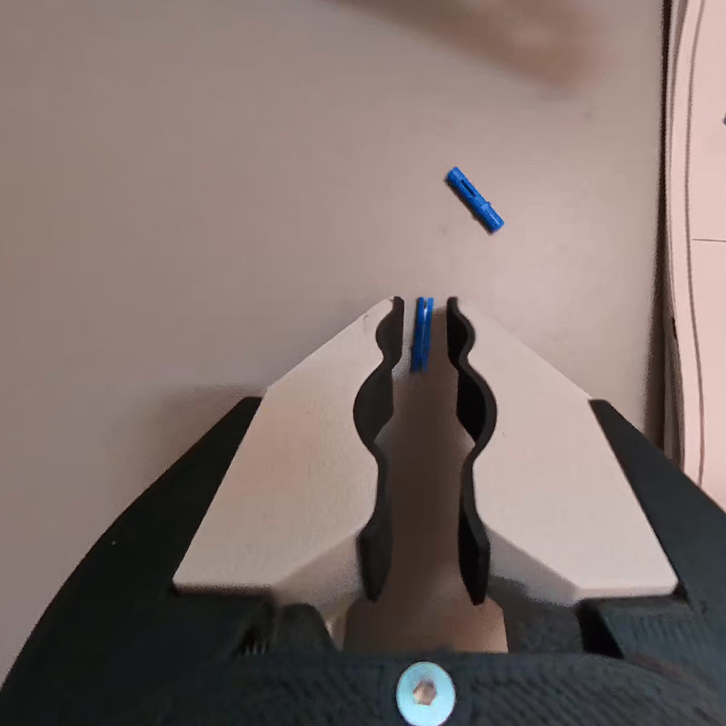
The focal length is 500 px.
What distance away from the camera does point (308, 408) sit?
0.094 metres

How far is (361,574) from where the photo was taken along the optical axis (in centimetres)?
7.4

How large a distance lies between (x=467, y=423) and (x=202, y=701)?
0.072 m

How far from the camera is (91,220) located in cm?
17.0

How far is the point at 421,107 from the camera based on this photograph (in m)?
0.159

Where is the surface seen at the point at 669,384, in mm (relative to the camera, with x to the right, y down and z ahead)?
(98, 7, 147)

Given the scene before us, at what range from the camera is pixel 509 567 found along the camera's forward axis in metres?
0.067

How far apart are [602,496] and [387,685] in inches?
1.61

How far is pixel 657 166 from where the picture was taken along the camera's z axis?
0.152m

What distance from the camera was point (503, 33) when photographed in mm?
155

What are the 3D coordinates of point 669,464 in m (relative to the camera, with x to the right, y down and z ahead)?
(0.050, 0.017, 0.075)

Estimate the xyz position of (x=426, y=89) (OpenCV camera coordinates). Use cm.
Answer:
(2.3, -8.9, 15.8)

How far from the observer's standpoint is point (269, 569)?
68mm

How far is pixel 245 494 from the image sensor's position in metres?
0.079

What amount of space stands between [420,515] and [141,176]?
0.140 meters
